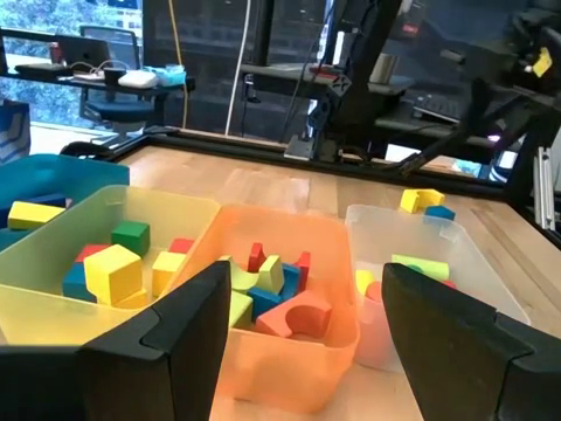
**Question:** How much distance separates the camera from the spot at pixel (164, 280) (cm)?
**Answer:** 33.2 centimetres

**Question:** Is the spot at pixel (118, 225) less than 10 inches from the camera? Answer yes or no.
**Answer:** No

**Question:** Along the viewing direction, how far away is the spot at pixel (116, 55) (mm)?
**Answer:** 2353 millimetres

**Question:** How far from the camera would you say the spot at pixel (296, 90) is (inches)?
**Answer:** 42.2 inches

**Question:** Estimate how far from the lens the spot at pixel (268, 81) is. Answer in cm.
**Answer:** 109.6 centimetres

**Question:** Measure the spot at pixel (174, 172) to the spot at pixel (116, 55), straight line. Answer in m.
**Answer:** 2.122 metres

